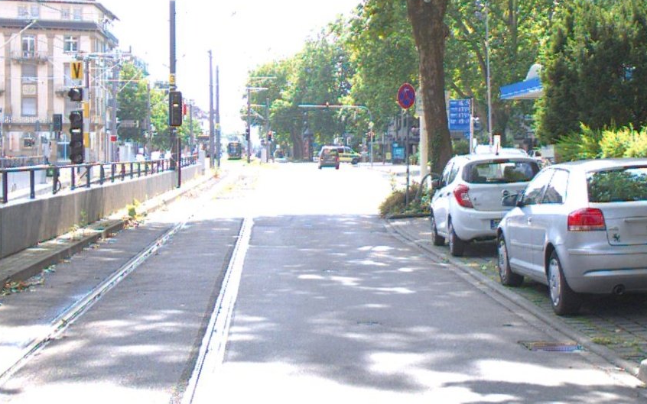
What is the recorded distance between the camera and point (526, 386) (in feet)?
27.3

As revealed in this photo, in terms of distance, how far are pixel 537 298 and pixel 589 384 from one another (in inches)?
183

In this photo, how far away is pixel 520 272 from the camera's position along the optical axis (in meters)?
14.3

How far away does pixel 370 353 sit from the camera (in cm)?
955

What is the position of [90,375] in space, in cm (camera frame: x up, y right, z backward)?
(-113, -159, -850)

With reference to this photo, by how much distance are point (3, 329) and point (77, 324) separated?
0.64m

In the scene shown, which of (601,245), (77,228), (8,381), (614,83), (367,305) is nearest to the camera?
(8,381)

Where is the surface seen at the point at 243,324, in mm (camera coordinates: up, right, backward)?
(-1031, -703, -10942)

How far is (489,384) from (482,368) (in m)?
0.53

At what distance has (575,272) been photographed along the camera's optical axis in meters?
11.7

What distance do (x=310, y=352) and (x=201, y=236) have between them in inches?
533

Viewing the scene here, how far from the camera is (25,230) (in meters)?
17.5

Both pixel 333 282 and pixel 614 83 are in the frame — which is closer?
pixel 333 282

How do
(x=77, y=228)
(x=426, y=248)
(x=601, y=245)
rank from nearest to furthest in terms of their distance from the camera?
(x=601, y=245) → (x=426, y=248) → (x=77, y=228)

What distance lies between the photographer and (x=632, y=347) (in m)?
9.97

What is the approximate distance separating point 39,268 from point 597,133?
25.4 m

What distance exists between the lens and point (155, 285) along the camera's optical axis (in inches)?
559

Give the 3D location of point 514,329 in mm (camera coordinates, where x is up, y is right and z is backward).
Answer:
(-1087, 1701, -11112)

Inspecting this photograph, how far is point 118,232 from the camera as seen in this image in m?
23.2

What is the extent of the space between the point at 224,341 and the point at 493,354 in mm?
2186

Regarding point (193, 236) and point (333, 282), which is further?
point (193, 236)

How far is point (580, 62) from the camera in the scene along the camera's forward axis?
40.2m
